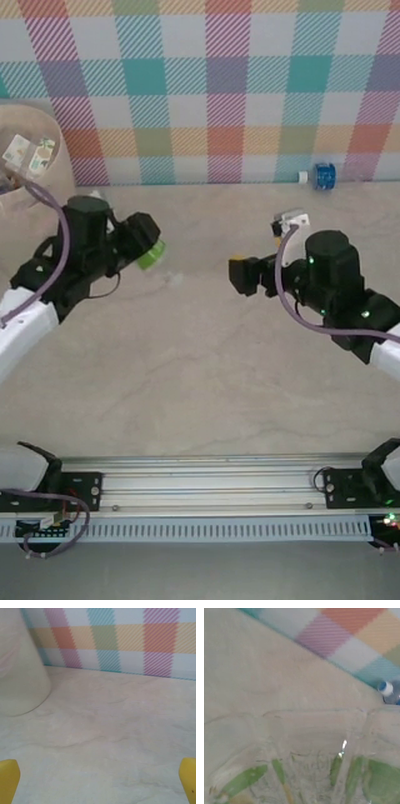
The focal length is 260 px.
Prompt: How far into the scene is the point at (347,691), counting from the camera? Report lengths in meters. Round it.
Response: I'd say 0.59 m.

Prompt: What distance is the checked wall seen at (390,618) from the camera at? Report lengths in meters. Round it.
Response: Somewhere near 0.49 m.

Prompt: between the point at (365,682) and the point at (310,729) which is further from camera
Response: Probably the point at (365,682).

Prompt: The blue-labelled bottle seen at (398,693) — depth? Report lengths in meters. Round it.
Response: The blue-labelled bottle seen at (398,693) sits about 0.62 m away.

